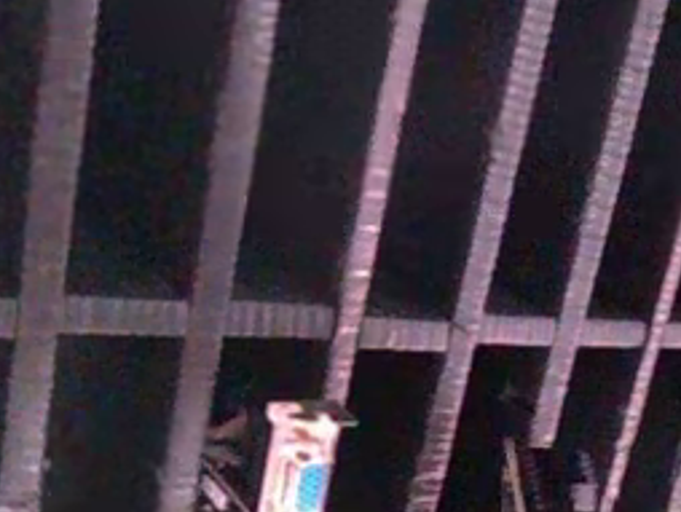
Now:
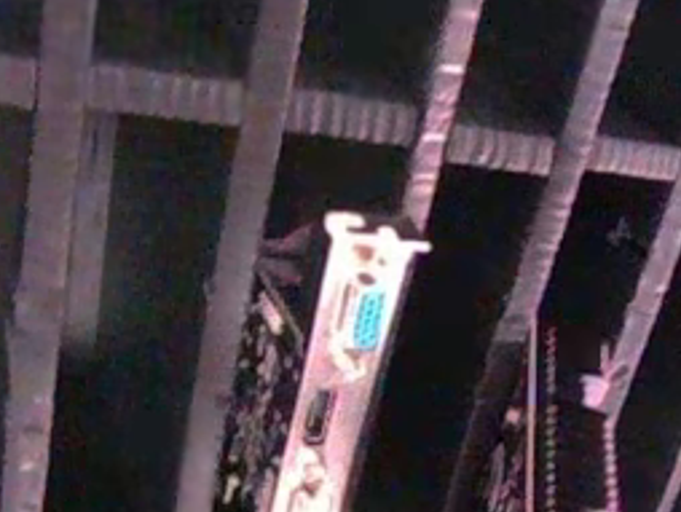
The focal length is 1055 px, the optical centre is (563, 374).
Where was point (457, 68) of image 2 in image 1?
[364, 272]
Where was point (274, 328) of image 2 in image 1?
[220, 506]
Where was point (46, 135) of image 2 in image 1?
[24, 359]
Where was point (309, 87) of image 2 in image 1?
[242, 298]
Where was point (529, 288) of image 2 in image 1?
[437, 448]
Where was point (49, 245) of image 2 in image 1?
[25, 452]
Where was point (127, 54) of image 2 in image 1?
[90, 287]
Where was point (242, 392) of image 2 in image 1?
out of view
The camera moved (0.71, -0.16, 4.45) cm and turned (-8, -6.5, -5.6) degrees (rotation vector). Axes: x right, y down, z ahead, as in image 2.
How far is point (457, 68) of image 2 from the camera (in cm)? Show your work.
Match in image 1: (364, 272)
Lens distortion: small
Without the rotation = (364, 272) rotated by (8, 6.5, 5.6) degrees = (501, 109)
Parallax in x = 501 - 457 = 44 px
Pixels from centre = 501 - 563 = -62 px
Depth = (focal length * move right - pixels from centre * move ahead) / parallax = (1055 * 0.71 - (-62) * 4.45) / 44 = (749.05 - (-275.9)) / 44 = 1024.95 / 44 = 23.3 cm
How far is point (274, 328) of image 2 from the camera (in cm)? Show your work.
Match in image 1: (220, 506)
Lens distortion: small
Without the rotation = (220, 506) rotated by (8, 6.5, 5.6) degrees = (346, 329)
Parallax in x = 346 - 274 = 72 px
Pixels from centre = 346 - 563 = -217 px
Depth = (focal length * move right - pixels from centre * move ahead) / parallax = (1055 * 0.71 - (-217) * 4.45) / 72 = (749.05 - (-965.65)) / 72 = 1714.7 / 72 = 23.8 cm
